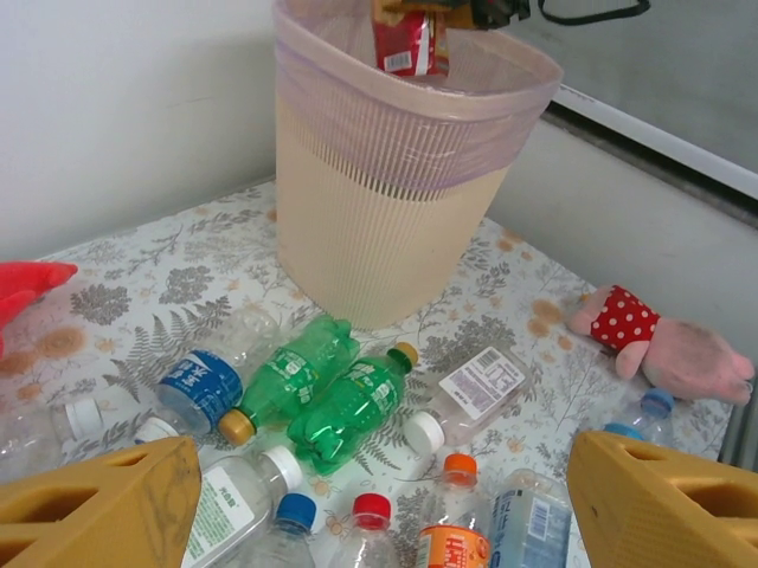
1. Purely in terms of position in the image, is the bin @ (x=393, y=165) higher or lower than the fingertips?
higher
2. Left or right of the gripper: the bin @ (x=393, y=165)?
right
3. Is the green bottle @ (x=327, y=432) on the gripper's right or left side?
left
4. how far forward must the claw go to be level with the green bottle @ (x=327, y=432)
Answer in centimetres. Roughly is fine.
24
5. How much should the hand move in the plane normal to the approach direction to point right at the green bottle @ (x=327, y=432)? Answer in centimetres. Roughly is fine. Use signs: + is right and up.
[-4, -22]
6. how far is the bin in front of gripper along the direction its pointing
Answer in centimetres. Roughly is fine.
33
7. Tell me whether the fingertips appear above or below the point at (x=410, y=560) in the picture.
above
